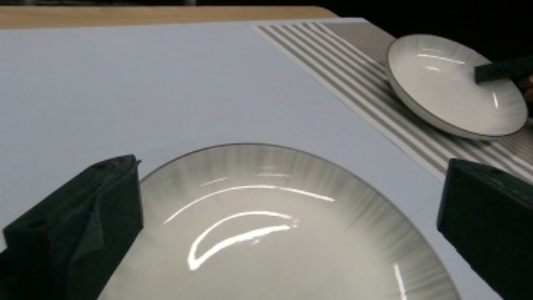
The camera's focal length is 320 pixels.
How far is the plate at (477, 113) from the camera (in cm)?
37.8
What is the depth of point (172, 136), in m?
0.257
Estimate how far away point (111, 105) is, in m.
0.266
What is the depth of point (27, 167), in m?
0.202
